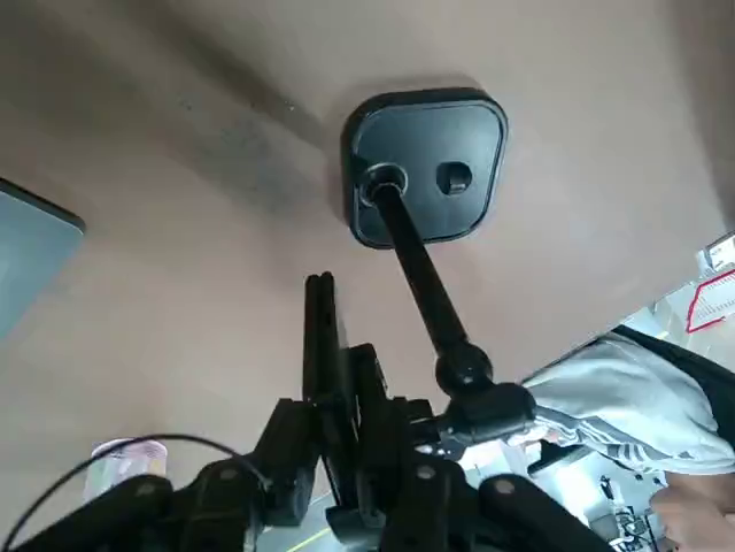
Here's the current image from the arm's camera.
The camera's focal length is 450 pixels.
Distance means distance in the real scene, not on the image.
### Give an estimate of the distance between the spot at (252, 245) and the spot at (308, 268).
5.5 centimetres

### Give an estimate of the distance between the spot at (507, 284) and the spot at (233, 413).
34.5 centimetres

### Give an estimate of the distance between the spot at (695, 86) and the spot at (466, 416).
34.7 centimetres

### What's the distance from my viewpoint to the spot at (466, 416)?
19.7 centimetres

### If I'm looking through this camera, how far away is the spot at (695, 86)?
35.6 centimetres

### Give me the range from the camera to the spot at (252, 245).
36.2 centimetres

